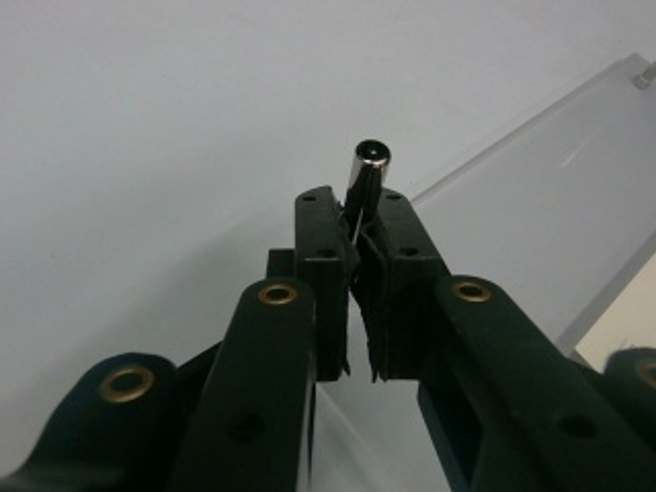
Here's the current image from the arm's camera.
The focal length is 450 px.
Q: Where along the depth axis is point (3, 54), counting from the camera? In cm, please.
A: 13.8 centimeters.
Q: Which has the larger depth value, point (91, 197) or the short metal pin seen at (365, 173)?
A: Point (91, 197).
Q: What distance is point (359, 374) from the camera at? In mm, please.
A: 122 millimeters.
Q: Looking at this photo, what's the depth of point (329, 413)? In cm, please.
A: 11.6 centimeters.
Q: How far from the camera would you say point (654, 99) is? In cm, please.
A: 23.8 centimeters.
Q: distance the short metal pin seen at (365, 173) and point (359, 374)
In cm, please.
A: 5.8 centimeters.
